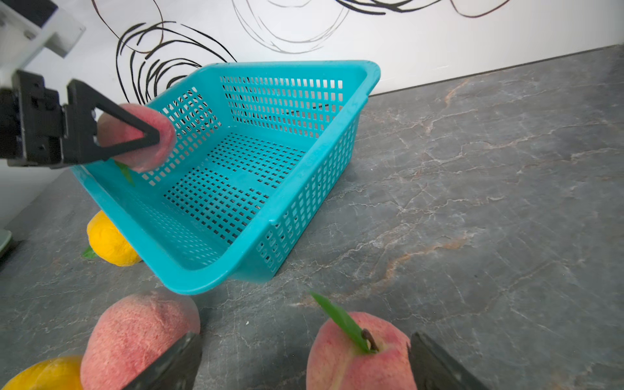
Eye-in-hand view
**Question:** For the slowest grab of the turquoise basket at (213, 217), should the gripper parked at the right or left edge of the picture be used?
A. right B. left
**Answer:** A

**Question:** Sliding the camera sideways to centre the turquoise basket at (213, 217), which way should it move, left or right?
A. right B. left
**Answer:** B

